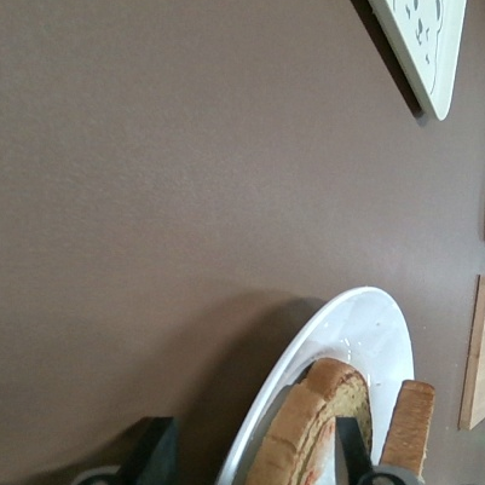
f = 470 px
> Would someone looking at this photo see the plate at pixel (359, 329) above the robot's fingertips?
yes
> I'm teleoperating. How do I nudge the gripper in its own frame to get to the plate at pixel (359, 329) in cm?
right 4.9 cm / up 2.1 cm / forward 8.1 cm
